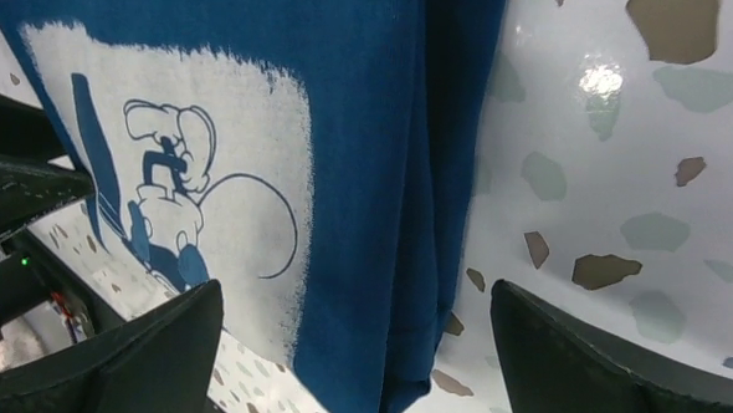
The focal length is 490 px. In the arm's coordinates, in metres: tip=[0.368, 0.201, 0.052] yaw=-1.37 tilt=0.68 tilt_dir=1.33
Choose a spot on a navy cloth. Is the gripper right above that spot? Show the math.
Navy cloth: pixel (147, 31)
Going straight down, the gripper lands at: (355, 290)
Gap right in the image ≈ -0.097 m
Gap up in the image ≈ 0.061 m
Image right, in the arm's axes = (cos(yaw), sin(yaw)) = (cos(-1.37), sin(-1.37)) = (0.199, -0.980)
Image up, in the arm's axes = (-sin(yaw), cos(yaw)) = (0.980, 0.199)
Move = gap right × image right + gap up × image up = -0.097 × (0.199, -0.980) + 0.061 × (0.980, 0.199) = (0.040, 0.107) m
New position = tip + move = (0.368, 0.201) + (0.040, 0.107) = (0.408, 0.308) m
Length of the move = √(0.040² + 0.107²) = 0.114 m
Lined up (within 0.02 m)? 0.114 ≥ 0.02, so no
